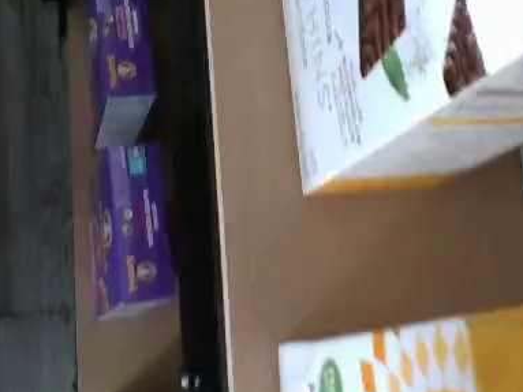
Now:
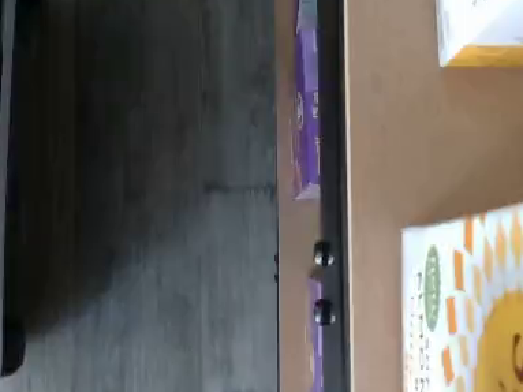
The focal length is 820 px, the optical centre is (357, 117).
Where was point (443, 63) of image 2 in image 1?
[306, 192]
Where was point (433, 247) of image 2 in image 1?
[330, 360]
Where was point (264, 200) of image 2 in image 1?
[59, 323]
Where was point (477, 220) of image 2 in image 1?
[390, 334]
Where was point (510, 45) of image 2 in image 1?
[369, 177]
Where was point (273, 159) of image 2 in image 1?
[69, 279]
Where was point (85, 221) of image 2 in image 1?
out of view
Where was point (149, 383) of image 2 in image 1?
out of view
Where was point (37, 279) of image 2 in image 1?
out of view
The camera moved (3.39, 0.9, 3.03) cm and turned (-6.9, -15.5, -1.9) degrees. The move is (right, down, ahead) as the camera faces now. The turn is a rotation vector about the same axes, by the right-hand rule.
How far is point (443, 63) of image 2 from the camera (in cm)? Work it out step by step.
Match in image 1: (306, 192)
Lens distortion: small
With the camera's turn undone = (306, 192) rotated by (6.9, 15.5, 1.9) degrees = (530, 95)
Parallax in x = 530 - 443 = 87 px
Pixels from centre = 530 - 357 = 173 px
Depth = (focal length * move right - pixels from centre * move ahead) / parallax = (820 * 3.39 - 173 * 3.03) / 87 = (2779.8 - 524.19) / 87 = 2255.61 / 87 = 25.9 cm
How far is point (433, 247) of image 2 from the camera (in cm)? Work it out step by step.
Match in image 1: (330, 360)
Lens distortion: small
With the camera's turn undone = (330, 360) rotated by (6.9, 15.5, 1.9) degrees = (547, 263)
Parallax in x = 547 - 433 = 114 px
Pixels from centre = 547 - 357 = 190 px
Depth = (focal length * move right - pixels from centre * move ahead) / parallax = (820 * 3.39 - 190 * 3.03) / 114 = (2779.8 - 575.7) / 114 = 2204.1 / 114 = 19.3 cm
